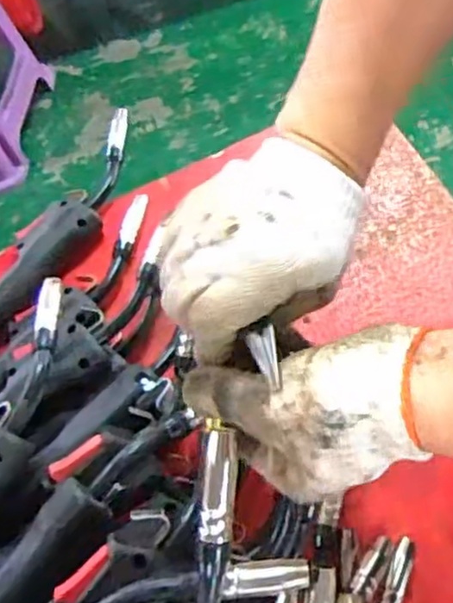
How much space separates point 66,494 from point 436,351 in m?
0.246

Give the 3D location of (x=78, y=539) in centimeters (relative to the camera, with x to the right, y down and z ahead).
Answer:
(-8.9, 14.3, 45.3)

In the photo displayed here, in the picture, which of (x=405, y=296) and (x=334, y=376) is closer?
(x=334, y=376)

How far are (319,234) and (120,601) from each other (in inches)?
8.61

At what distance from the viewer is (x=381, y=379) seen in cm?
32.6

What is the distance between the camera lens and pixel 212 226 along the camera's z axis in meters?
0.373

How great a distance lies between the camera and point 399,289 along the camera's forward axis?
58.3 centimetres

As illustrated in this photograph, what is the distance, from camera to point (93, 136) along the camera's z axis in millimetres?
1611

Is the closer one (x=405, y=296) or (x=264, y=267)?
(x=264, y=267)

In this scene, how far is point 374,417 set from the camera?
0.323 m

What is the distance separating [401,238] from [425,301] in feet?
0.217

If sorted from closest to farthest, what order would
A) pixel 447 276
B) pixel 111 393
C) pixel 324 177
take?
pixel 324 177
pixel 111 393
pixel 447 276

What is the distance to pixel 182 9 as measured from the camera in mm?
1841

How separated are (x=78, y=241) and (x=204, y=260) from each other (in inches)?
10.94

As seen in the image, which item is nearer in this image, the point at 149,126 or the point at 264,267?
the point at 264,267

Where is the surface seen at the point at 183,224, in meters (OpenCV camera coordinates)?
(-0.023, -0.046, 0.393)

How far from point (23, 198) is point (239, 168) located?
1264 millimetres

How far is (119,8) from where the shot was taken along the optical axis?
5.927 feet

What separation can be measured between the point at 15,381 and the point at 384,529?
0.293 m

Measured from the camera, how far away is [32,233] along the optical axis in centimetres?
62.0

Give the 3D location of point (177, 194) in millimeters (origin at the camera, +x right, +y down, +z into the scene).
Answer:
(-44, -104, 646)

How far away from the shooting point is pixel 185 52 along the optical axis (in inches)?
65.97

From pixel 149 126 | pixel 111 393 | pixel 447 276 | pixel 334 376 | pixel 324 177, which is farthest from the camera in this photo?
pixel 149 126
